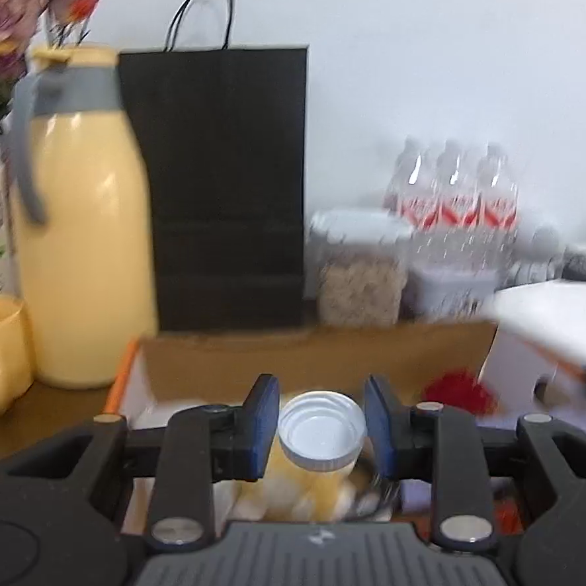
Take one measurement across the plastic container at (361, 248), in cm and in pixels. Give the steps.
Real span ≈ 10.9 cm
Opposite edges: (315, 267), (407, 267)
Span in pixels = 407 - 315 = 92 px
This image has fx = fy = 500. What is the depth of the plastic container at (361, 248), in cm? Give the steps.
Depth = focal length × real span / span in pixels = 500 × 10.9 / 92 = 59.2 cm
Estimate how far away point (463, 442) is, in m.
0.088
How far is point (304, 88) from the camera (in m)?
0.520
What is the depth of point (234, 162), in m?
0.540
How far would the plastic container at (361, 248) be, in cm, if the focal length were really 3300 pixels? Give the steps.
Depth = focal length × real span / span in pixels = 3300 × 10.9 / 92 = 391.0 cm
